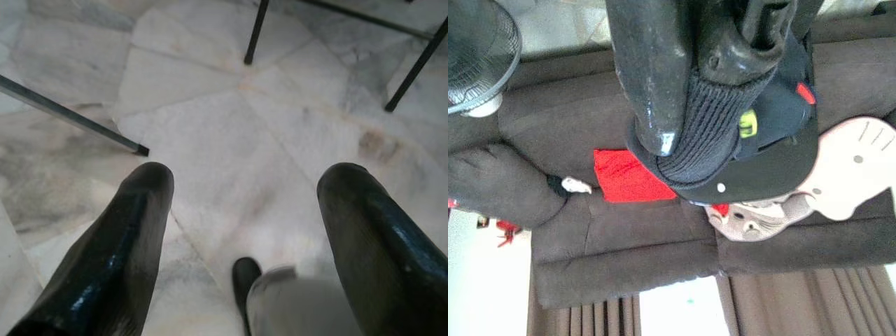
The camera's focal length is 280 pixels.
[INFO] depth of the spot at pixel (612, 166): 100.0cm.
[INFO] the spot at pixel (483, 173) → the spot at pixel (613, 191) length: 43.5cm.
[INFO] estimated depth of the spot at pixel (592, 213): 128.3cm.
